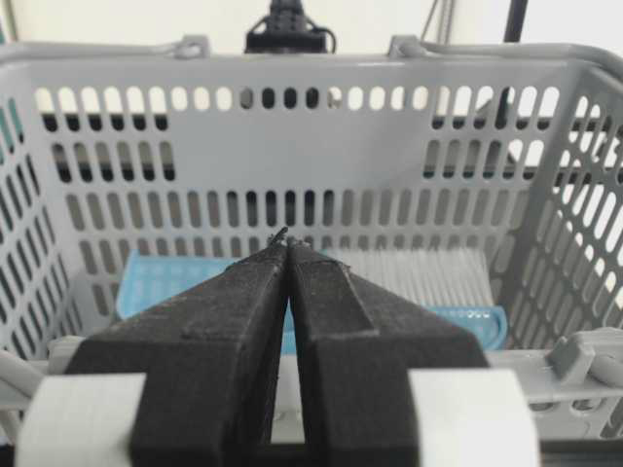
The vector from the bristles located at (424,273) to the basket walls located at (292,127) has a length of 15 cm.
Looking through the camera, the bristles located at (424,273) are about 49 cm away.
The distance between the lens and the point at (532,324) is 51 cm.
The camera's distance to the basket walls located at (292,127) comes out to 45 cm.
